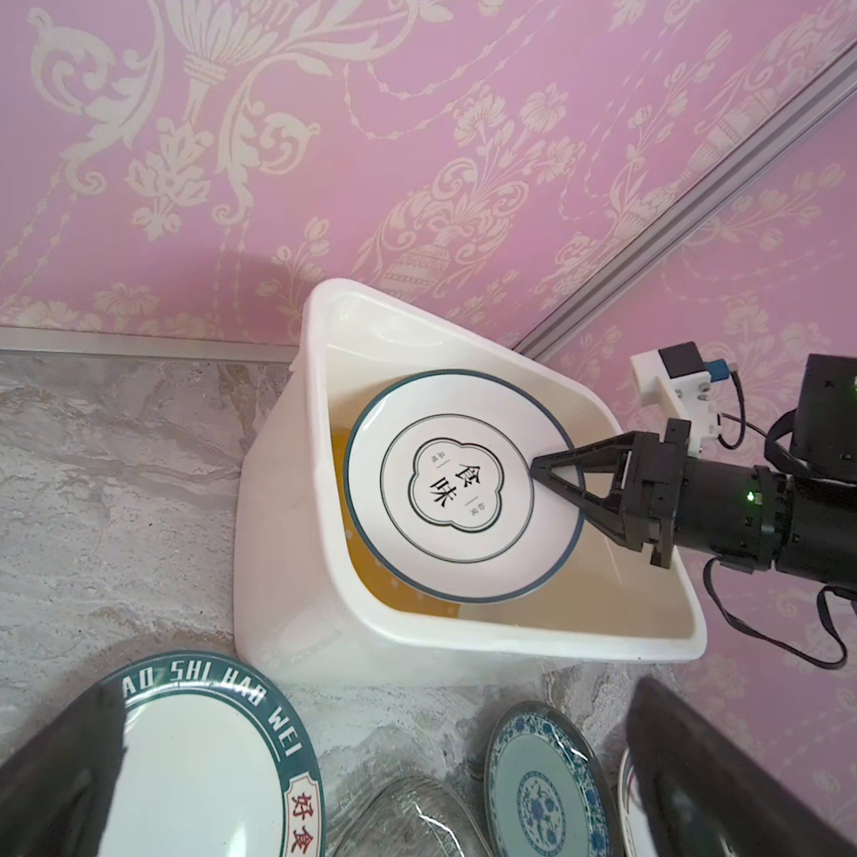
Which is the shorter reach from the fingertips, the plate seen at [471, 533] or the plastic bin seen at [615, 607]?
Options: the plate | the plastic bin
Answer: the plate
